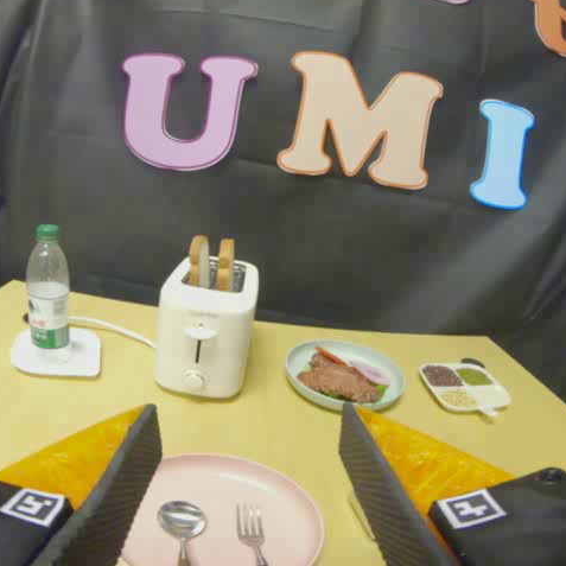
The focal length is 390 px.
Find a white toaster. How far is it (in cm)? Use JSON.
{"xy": [202, 312], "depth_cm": 46.7}
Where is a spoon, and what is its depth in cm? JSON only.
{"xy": [180, 517], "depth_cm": 28.5}
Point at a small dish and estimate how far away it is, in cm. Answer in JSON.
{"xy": [370, 363], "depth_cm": 66.0}
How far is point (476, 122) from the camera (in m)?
0.804
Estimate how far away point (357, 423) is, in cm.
12.5
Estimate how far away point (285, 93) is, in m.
0.797
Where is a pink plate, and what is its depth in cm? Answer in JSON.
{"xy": [223, 482], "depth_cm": 34.5}
